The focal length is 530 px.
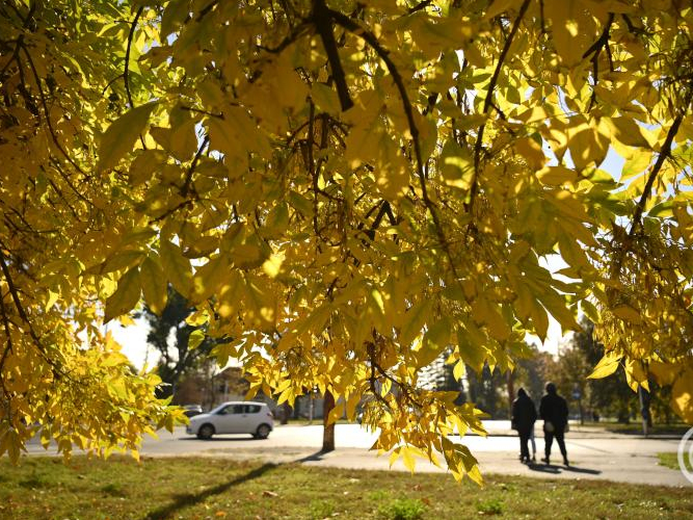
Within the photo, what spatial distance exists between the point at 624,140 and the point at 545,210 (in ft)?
0.83

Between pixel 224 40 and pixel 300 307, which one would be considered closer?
pixel 224 40

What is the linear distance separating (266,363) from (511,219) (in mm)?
2075

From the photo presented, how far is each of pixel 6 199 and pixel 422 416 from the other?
2.82m

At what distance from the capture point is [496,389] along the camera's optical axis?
215ft

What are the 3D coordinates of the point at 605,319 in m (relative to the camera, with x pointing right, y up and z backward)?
(1.07, -0.25, -2.17)

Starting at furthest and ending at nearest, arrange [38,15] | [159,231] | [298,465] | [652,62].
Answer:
1. [298,465]
2. [38,15]
3. [652,62]
4. [159,231]

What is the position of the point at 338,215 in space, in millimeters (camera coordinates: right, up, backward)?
(-32, 176, -2115)

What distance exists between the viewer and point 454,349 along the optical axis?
9.83 feet

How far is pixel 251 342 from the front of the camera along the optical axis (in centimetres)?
293

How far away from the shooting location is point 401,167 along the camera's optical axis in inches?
48.5

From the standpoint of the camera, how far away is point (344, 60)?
155cm

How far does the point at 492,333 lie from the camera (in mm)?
1348

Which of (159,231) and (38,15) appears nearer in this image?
(159,231)

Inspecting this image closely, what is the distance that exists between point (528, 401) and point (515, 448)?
18.8 ft

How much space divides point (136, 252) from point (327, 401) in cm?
994

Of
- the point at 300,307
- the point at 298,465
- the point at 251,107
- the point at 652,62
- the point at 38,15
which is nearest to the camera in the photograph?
the point at 251,107

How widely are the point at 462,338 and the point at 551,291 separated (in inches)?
10.8

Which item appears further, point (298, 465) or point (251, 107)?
point (298, 465)

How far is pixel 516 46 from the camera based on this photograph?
203cm

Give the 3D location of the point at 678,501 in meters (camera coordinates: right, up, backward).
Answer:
(4.24, -3.08, -6.65)

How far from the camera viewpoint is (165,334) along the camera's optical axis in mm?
47288

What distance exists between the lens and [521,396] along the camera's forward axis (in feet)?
37.2
